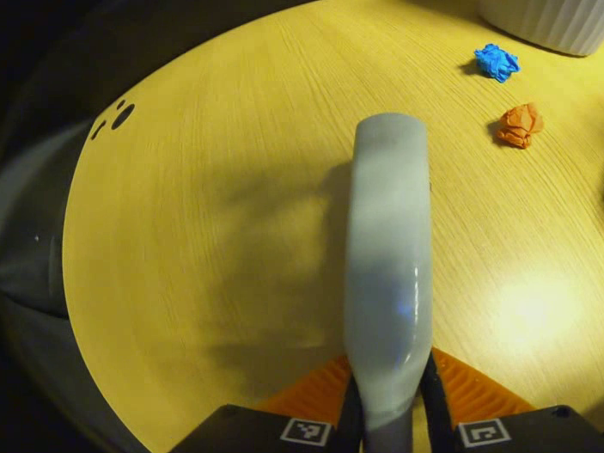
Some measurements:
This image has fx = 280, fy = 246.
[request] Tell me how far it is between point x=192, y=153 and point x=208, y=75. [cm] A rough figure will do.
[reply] ~14 centimeters.
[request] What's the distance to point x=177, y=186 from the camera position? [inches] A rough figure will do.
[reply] ~9 inches.
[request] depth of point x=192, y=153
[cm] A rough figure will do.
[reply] ~23 centimeters.
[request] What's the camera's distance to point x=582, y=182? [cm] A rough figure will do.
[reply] ~11 centimeters.
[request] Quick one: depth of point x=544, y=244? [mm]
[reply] ~117 millimeters.
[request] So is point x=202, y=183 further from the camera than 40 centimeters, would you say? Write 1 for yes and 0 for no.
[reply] 0
